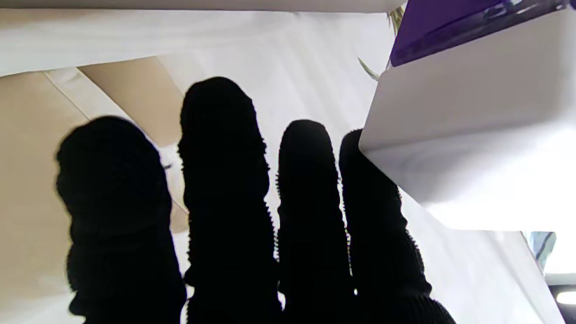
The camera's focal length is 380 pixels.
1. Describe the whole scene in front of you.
Four dark, ridged fingers stand out against a bright white and beige background. A boxy object with a white side and a purple part fills the upper right, close to the rightmost finger. A pale strip runs along the top left.
2. Which of these is closer to the viewer: the surface at column 528, row 304 or the surface at column 562, row 71? Use a full sentence.
Between the surface at column 528, row 304 and the surface at column 562, row 71, the one more in the foreground is the surface at column 562, row 71.
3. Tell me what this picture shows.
It shows four black fingers reaching up from the bottom of the view, with a white and purple boxy object at the upper right against a pale background.
4. Can you tell if the point at column 493, row 133 is closer to the camera than the surface at column 384, row 136?
Yep.
5. How far off is the surface at column 230, row 55 from whoever took this picture in mm? Use a full sentence.
The surface at column 230, row 55 has a depth from the camera of 553 mm.
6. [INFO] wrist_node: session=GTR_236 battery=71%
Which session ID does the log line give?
GTR_236
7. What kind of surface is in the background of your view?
It is a pale surface, mostly white with a beige area on the left.
